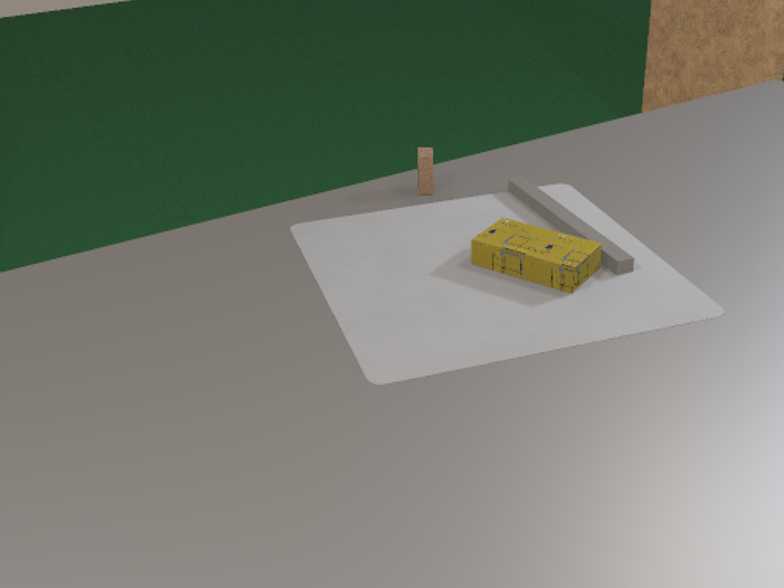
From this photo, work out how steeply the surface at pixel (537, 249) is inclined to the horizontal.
2 degrees
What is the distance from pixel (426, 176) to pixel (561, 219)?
17.7 cm
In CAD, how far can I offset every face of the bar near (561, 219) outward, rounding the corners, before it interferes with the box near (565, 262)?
0.8 cm
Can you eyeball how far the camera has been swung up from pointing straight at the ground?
61 degrees
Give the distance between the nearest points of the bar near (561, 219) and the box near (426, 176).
8.8 cm
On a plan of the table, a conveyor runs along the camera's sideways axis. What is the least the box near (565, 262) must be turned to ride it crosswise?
53 degrees
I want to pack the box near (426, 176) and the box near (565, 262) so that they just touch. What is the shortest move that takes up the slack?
14.3 cm
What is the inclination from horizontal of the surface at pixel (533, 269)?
90 degrees
